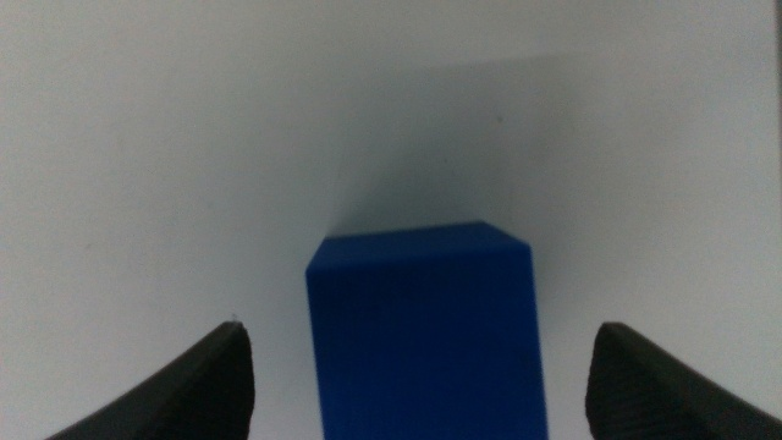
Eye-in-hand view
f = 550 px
how much to move the arm left or right and up or down so it lines up with the blue cube at (422, 329)
Right 1 millimetre and up 12 millimetres
Give the depth of the blue cube at (422, 329) relative to the camera.
A. 244 millimetres
B. 51 millimetres
C. 111 millimetres
D. 23 millimetres
C. 111 millimetres
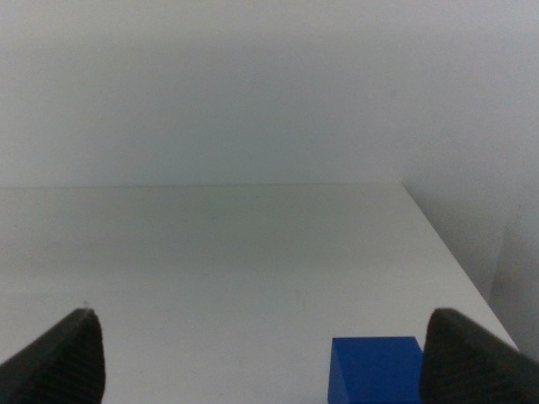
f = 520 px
how much to move the arm left or right and up or down so it lines up with the blue cube at (375, 374)
A. right 69 millimetres and down 107 millimetres
B. right 69 millimetres and up 107 millimetres
C. left 69 millimetres and up 107 millimetres
D. left 69 millimetres and down 107 millimetres
A. right 69 millimetres and down 107 millimetres
Give the depth of the blue cube at (375, 374) relative to the camera.
A. 281 millimetres
B. 168 millimetres
A. 281 millimetres
